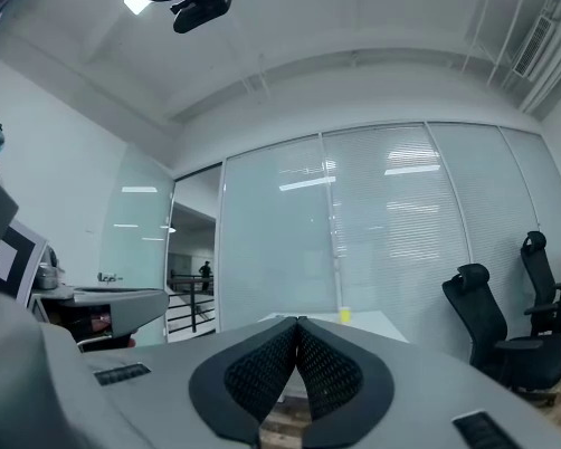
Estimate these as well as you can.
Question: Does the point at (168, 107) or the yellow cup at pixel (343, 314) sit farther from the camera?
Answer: The point at (168, 107).

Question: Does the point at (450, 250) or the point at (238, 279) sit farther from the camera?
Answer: The point at (238, 279).

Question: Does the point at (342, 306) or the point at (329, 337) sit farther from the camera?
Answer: The point at (342, 306).

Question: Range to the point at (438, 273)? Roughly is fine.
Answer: 899 millimetres.

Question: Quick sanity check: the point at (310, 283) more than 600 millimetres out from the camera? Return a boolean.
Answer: True

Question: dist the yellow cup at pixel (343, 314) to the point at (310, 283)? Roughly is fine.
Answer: 394 millimetres.

